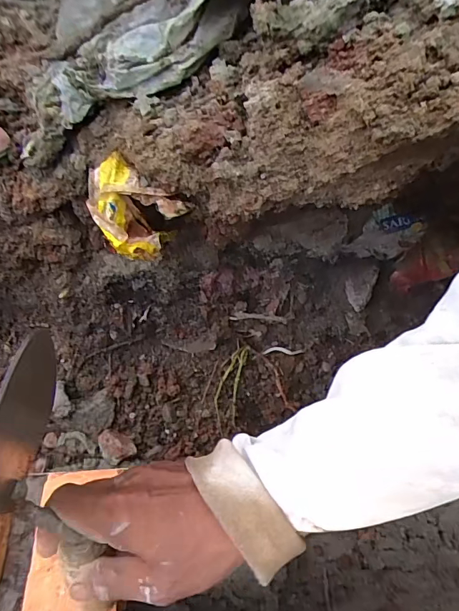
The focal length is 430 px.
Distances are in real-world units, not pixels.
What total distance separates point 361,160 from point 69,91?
0.207 m

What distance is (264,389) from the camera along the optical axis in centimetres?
49.0

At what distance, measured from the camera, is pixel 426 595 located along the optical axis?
0.411 meters

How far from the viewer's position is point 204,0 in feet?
0.861

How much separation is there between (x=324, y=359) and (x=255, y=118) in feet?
1.019

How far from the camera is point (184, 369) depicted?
18.98 inches

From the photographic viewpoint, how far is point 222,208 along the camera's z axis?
10.89 inches

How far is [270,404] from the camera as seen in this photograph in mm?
480

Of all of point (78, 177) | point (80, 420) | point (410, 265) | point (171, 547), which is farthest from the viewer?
point (80, 420)

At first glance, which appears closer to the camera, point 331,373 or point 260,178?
point 260,178

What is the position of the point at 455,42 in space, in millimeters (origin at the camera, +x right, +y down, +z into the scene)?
(106, -123, 200)

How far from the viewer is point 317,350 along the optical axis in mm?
490

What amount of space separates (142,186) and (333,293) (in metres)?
0.272

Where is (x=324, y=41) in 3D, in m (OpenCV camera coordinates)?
(0.053, -0.147, 0.238)

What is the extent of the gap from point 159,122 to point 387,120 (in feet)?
0.480

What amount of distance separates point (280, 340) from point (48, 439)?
0.274 m

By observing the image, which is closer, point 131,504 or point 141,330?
point 131,504

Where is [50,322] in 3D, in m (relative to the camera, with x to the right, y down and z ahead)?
(-0.194, 0.018, 0.465)

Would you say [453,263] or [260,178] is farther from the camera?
[453,263]

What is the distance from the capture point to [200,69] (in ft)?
0.967

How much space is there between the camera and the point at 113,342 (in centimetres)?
46.9

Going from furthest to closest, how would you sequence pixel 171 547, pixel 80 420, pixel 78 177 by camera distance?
pixel 80 420
pixel 78 177
pixel 171 547

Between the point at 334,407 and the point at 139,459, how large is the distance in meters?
0.291
